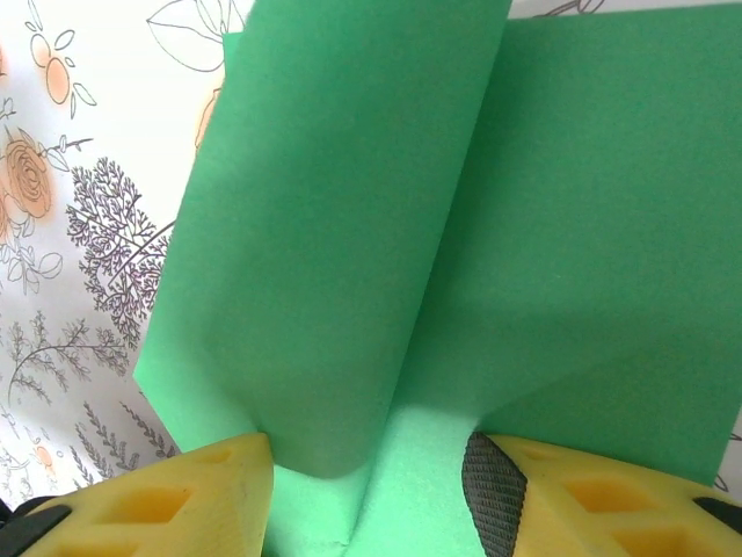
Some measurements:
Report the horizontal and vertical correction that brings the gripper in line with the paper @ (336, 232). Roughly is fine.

1 centimeter left, then 5 centimeters up

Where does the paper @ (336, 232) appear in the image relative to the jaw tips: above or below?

above

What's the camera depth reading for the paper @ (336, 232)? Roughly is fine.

roughly 8 centimeters

